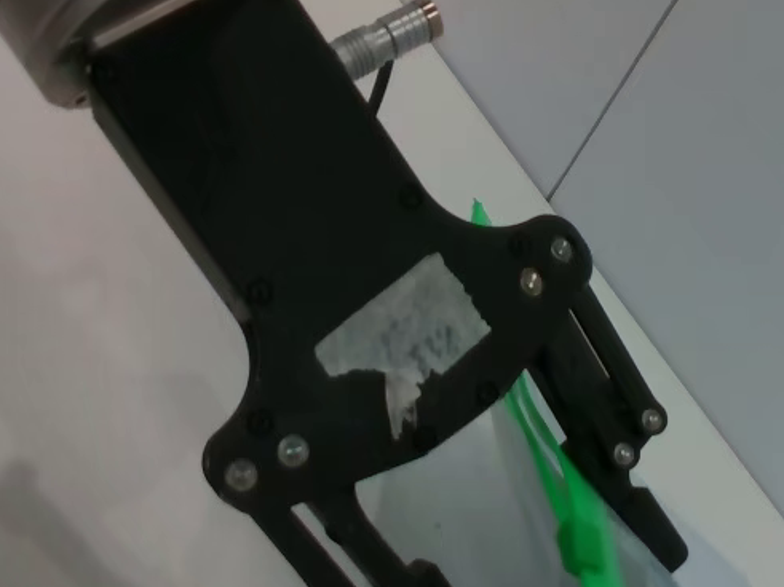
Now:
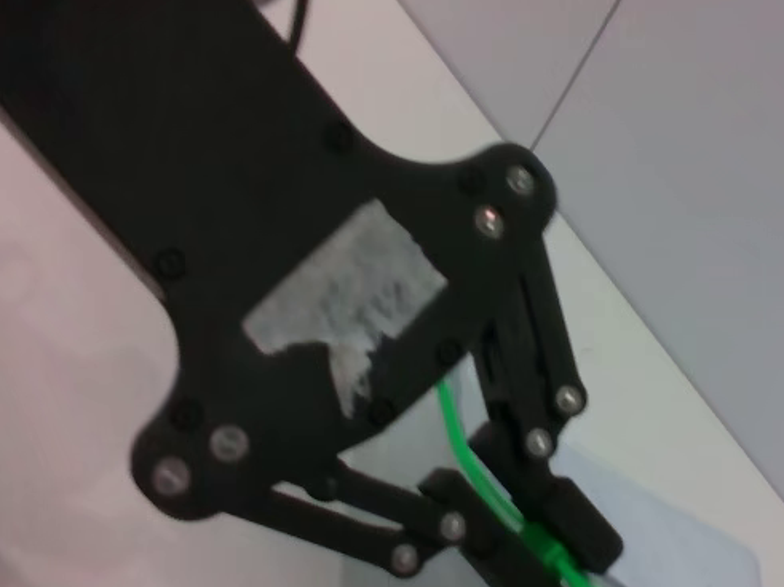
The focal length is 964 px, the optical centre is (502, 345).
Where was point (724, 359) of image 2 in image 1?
[737, 394]
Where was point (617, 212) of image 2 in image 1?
[634, 246]
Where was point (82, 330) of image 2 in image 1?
[114, 354]
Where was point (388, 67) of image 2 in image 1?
[412, 97]
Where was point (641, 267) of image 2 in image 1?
[656, 300]
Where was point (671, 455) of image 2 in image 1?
[683, 488]
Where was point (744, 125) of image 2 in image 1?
[763, 166]
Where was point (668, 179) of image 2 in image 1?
[685, 216]
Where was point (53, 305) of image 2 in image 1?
[87, 328]
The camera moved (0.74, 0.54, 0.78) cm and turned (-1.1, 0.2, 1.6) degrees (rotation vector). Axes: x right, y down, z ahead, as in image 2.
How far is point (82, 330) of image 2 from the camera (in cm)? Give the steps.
Same point in image 1: (114, 354)
Lens distortion: small
Without the rotation = (114, 354) rotated by (1.1, -0.2, -1.6) degrees = (110, 346)
Disparity in x = 110 − 82 = 28 px
Pixels from centre = 110 − 502 = -392 px
Depth = (focal length × move right − pixels from centre × move ahead) / disparity = (964 × 0.74 − (-392) × 0.78) / 28 = (713.36 − (-305.76)) / 28 = 1019.12 / 28 = 36.4 cm
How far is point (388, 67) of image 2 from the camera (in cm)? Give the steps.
Same point in image 1: (412, 97)
Lens distortion: small
Without the rotation = (412, 97) rotated by (1.1, -0.2, -1.6) degrees = (401, 80)
Disparity in x = 401 − 388 = 13 px
Pixels from centre = 401 − 502 = -101 px
Depth = (focal length × move right − pixels from centre × move ahead) / disparity = (964 × 0.74 − (-101) × 0.78) / 13 = (713.36 − (-78.78)) / 13 = 792.14 / 13 = 60.9 cm
